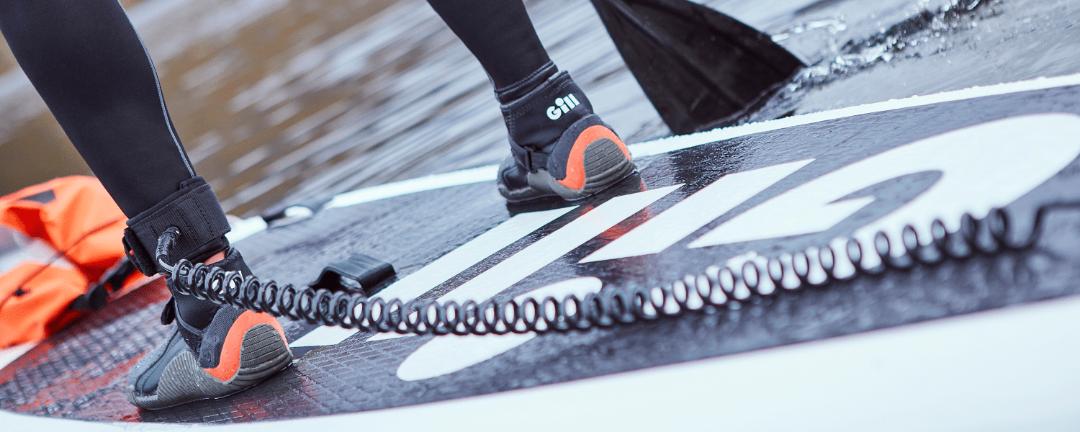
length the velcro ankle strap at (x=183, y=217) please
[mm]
I'd guess 113 mm.
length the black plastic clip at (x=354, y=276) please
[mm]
I'd guess 113 mm.
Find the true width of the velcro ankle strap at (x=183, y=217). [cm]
Around 7.2 cm across.
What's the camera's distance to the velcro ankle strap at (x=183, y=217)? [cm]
The depth is 97.0 cm.
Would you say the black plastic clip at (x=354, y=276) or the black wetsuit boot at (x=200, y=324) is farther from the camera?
It would be the black plastic clip.
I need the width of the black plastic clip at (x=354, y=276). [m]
I'd estimate 0.048 m.
